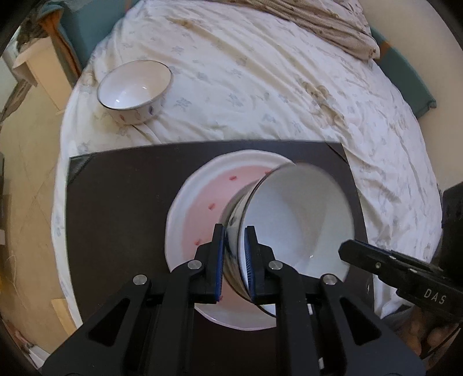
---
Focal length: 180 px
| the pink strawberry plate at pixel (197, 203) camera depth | 18.0 cm. |
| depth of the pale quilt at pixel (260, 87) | 30.4 cm. |
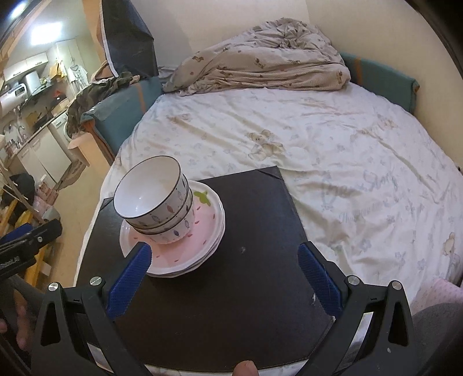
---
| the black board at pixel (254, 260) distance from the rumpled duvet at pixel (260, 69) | 100.9 cm. |
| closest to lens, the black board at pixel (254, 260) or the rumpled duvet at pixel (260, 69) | The black board. |
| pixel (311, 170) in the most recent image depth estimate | 34.1 cm. |
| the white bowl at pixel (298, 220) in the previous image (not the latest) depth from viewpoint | 14.2 cm. |
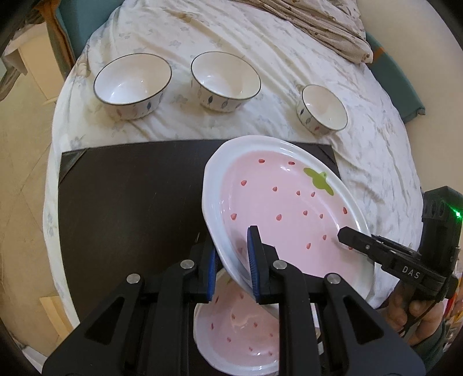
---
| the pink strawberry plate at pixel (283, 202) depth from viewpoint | 15.2 cm. |
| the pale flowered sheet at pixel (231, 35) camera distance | 33.2 cm. |
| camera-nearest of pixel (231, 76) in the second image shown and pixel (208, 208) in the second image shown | Pixel (208, 208) in the second image shown. |
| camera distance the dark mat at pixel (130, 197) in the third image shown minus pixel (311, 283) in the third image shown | 12.6 cm. |
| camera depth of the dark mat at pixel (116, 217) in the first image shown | 18.4 cm. |
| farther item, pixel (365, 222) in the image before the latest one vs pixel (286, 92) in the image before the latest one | Pixel (286, 92) in the image before the latest one. |
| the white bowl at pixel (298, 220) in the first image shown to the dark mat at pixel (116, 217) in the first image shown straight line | 20.4 cm. |
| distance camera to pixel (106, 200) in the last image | 17.8 cm. |
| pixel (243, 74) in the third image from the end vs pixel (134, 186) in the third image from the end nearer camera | Pixel (134, 186) in the third image from the end. |
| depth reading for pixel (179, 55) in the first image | 28.5 cm. |
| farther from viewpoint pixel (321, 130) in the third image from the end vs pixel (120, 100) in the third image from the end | Pixel (321, 130) in the third image from the end. |
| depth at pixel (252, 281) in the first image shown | 6.9 cm. |
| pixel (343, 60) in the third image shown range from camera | 56.1 cm. |
